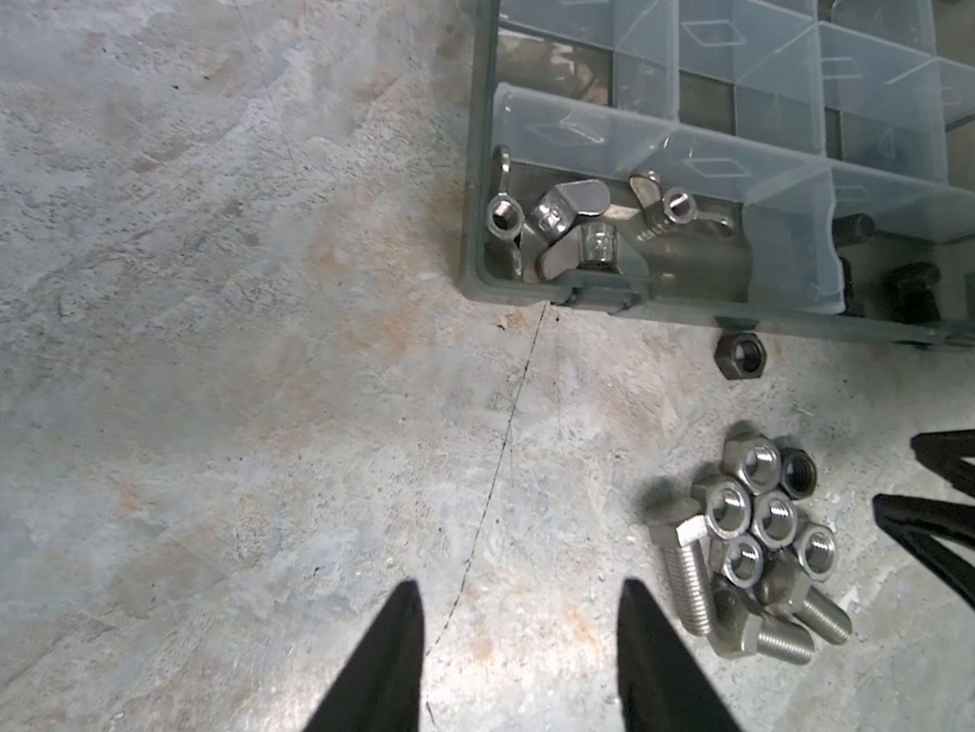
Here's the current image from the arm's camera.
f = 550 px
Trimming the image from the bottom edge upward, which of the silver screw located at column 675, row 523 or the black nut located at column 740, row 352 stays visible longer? the black nut
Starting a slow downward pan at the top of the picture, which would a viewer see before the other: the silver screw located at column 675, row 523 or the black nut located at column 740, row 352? the black nut
